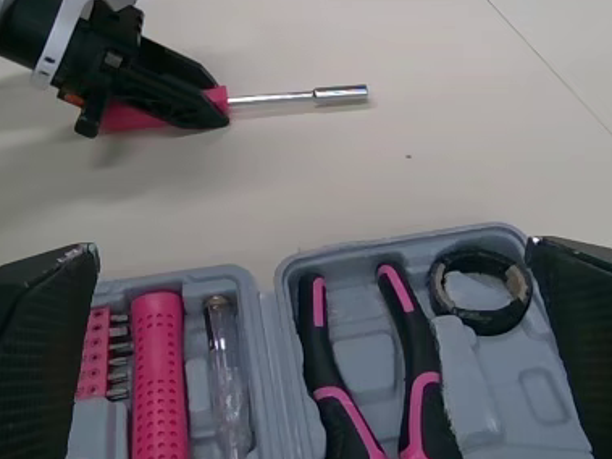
<question>I want to know how far point (x=517, y=206) is from point (x=430, y=327). [cm]</question>
<answer>12</answer>
<question>What distance separates point (x=247, y=298) from the camera? [cm]</question>
<answer>28</answer>
<question>Tell me how far into the scene point (x=276, y=296) sits, measured from the camera. [cm]</question>
<answer>29</answer>
<question>How far back from the lens is point (x=430, y=327)? [cm]</question>
<answer>28</answer>
<question>If you stretched a string from point (x=276, y=296) straight to point (x=228, y=354), how long would it be? [cm]</question>
<answer>3</answer>
<question>How far does the camera sit from point (x=428, y=278)? [cm]</question>
<answer>30</answer>
